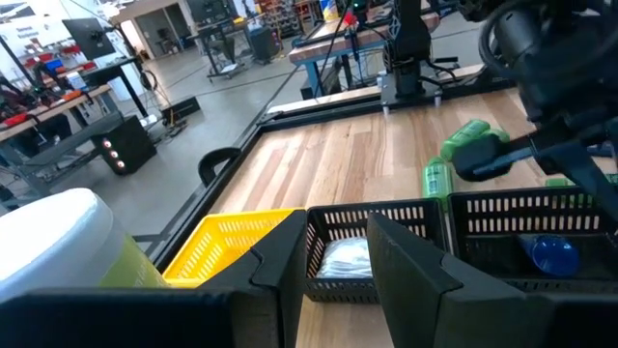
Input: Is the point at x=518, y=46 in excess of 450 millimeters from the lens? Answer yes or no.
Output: no
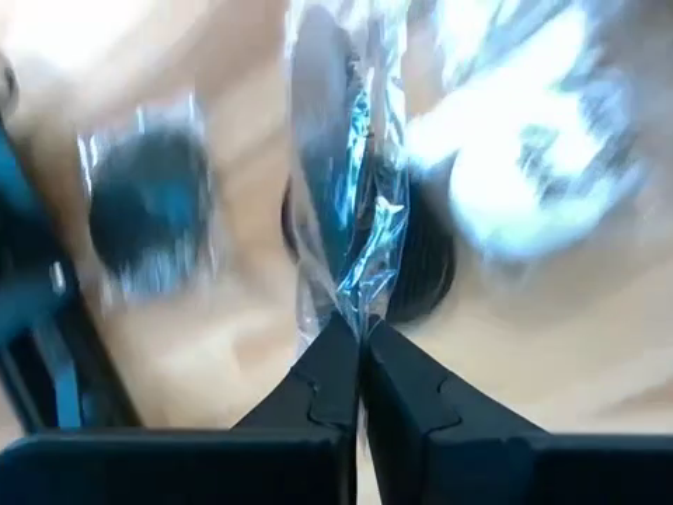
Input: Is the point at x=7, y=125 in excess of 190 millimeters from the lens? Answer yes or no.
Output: yes
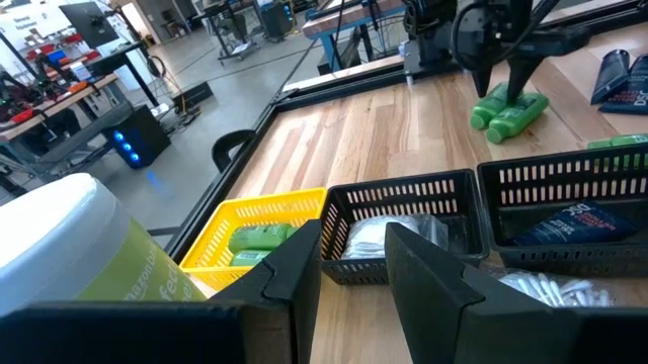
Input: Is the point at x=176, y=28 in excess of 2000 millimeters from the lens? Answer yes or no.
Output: yes
